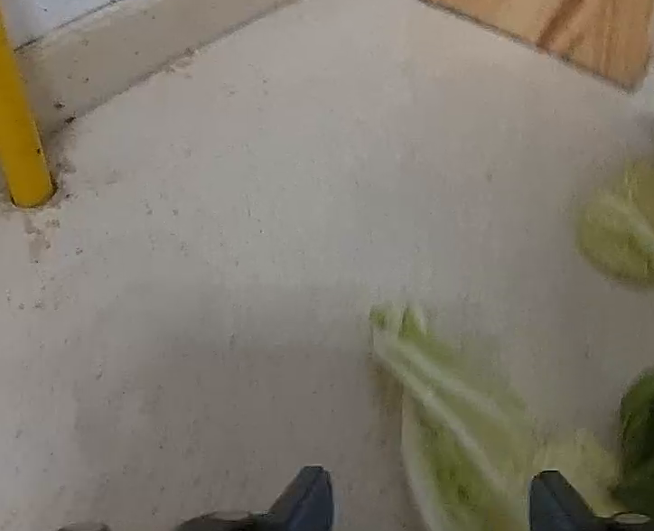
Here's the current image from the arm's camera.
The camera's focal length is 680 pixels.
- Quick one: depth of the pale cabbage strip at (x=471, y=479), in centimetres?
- Its depth is about 17.5 cm.
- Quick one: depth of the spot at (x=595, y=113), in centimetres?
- Its depth is about 33.8 cm.
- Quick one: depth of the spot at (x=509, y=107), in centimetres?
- Its depth is about 32.9 cm.
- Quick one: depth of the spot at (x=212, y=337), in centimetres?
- Its depth is about 21.6 cm.
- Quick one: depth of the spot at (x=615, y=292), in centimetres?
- Its depth is about 24.5 cm.
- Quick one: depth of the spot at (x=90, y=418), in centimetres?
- Its depth is about 19.2 cm.
